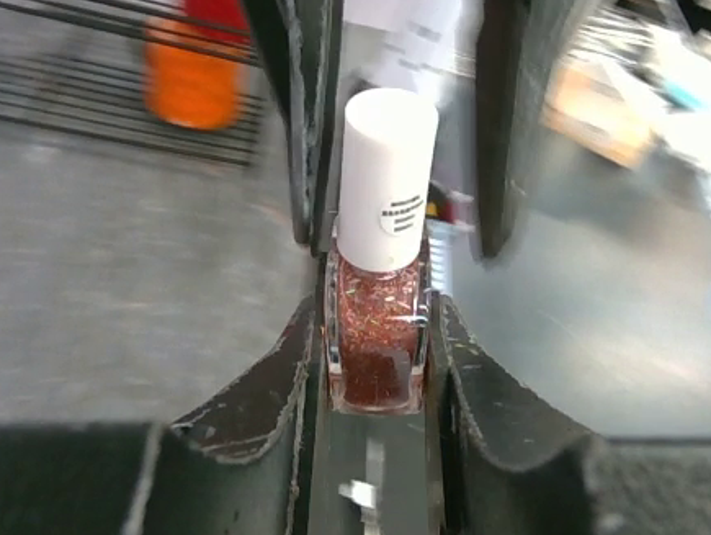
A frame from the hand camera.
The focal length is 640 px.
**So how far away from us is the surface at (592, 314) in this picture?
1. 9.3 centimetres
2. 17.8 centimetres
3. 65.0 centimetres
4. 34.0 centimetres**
3

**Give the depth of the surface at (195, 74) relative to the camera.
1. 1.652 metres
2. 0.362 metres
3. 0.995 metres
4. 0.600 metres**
4

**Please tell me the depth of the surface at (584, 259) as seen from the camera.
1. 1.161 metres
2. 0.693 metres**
2

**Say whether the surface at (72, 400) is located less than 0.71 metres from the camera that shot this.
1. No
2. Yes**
2

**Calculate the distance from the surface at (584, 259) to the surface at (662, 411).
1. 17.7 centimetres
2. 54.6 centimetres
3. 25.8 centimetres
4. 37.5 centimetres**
1

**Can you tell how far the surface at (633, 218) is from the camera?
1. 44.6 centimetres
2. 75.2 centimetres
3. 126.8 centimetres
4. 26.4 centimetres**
2

